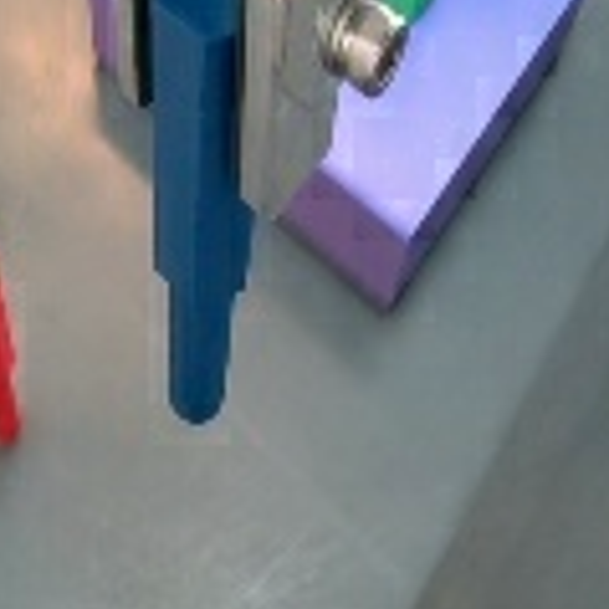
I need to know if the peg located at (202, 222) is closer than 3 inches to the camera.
No

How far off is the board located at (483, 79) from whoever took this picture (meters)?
0.472 meters or so.

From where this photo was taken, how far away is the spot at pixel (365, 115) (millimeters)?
It's 447 millimeters away.

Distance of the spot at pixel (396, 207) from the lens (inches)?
That's 16.5 inches.

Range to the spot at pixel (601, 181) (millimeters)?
I'd say 527 millimeters.

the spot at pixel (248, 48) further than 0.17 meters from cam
No

